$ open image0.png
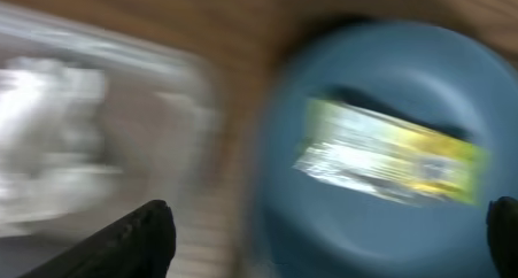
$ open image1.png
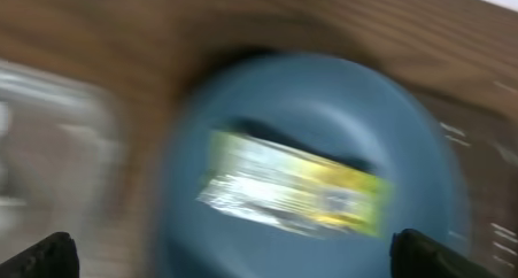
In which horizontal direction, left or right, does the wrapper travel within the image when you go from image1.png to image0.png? Right
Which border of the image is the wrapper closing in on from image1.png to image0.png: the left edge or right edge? Right edge
